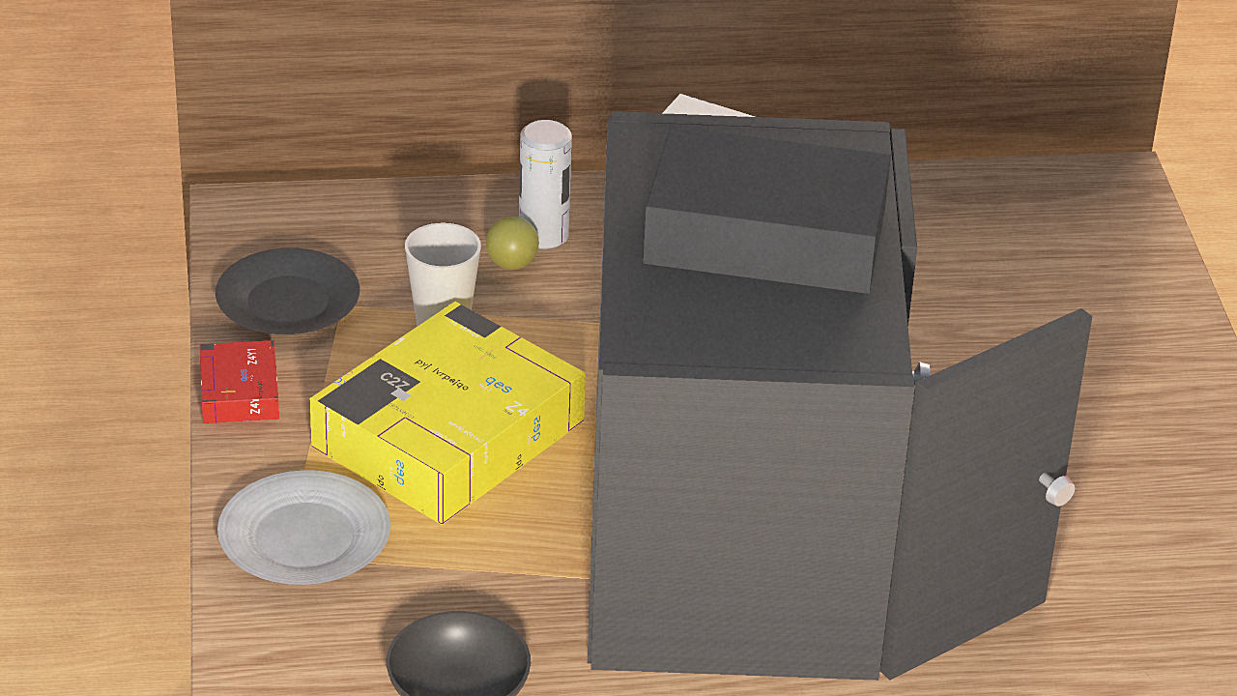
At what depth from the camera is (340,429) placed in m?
2.894

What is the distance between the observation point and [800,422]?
2.535 metres

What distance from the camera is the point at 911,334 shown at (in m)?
3.116

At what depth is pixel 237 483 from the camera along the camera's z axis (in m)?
2.897

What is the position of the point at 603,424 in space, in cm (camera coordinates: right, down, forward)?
(-1.2, 6.4, 254.0)

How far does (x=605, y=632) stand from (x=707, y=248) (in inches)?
14.00

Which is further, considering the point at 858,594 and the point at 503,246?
the point at 503,246

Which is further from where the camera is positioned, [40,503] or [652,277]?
[40,503]

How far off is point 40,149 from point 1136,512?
230.0 centimetres

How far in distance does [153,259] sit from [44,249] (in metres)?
0.162

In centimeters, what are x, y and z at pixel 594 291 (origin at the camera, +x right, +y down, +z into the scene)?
(-2.5, -5.9, 315.5)

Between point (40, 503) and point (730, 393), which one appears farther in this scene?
point (40, 503)

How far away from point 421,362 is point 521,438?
0.130m

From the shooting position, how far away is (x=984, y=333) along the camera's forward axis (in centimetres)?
312.3

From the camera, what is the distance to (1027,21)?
3320 millimetres

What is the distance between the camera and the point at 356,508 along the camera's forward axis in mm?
2859

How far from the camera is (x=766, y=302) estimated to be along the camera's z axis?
259.4cm
